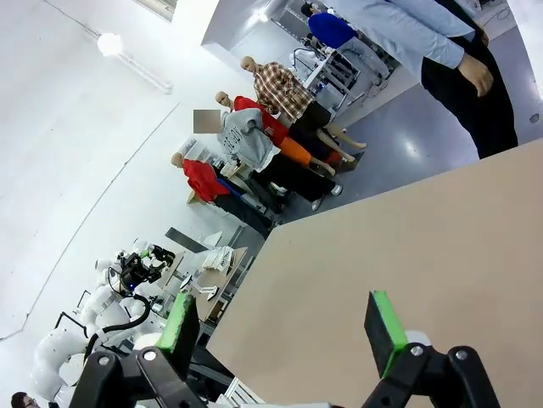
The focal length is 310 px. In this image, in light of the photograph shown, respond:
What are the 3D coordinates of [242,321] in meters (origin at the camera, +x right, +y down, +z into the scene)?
(-0.106, 0.388, 1.011)

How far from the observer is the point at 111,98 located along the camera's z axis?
3765mm

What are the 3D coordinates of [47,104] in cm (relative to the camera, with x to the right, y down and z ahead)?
(-315.0, -146.9, 330.1)

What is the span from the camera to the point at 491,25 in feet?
7.077

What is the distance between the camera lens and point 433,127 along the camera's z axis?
2325 mm

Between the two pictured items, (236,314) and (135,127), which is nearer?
(236,314)

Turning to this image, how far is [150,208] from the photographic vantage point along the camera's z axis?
3.995 meters

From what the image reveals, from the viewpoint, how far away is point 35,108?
10.515 ft

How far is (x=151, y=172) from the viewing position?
4.026m

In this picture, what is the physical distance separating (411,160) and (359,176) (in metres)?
0.732

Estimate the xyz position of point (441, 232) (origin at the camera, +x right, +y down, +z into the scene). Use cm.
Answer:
(31.8, 4.4, 51.9)

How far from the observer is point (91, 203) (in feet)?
11.832

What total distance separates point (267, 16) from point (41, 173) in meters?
4.020

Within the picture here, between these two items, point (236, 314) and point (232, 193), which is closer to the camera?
point (236, 314)

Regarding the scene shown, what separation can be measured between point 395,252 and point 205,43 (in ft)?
13.075

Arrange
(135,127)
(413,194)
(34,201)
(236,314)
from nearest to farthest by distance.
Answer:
(413,194) < (236,314) < (34,201) < (135,127)

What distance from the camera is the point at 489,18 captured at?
225.9 centimetres

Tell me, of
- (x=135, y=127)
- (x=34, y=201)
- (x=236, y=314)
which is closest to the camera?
(x=236, y=314)

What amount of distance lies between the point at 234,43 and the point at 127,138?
210.0 cm

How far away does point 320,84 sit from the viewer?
4661 millimetres

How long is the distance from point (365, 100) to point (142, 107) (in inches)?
131.02

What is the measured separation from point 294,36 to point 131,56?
2.698m
